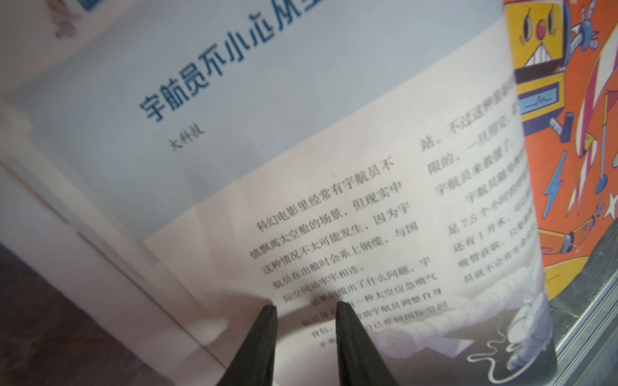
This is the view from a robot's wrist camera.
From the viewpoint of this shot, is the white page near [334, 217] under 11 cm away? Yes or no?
Yes

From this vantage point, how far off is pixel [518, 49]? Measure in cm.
I'd say 10.6 cm.

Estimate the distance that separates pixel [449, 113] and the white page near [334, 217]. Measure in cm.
Approximately 4.6 cm.

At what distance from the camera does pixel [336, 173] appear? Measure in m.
Roughly 0.070 m from the viewpoint.

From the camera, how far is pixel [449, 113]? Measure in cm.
Around 6.4 cm.

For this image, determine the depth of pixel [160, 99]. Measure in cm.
Roughly 6.4 cm from the viewpoint.

